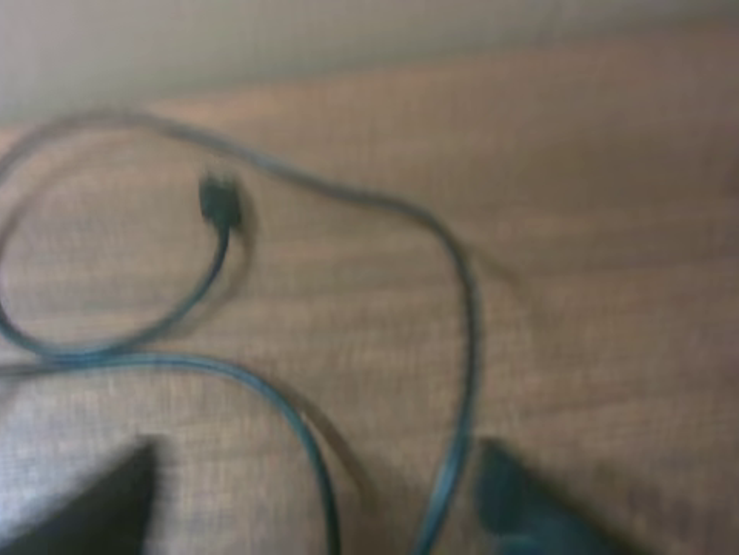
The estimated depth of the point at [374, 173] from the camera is 20 centimetres.
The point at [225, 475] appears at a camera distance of 13 centimetres.
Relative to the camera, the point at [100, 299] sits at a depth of 16 centimetres.
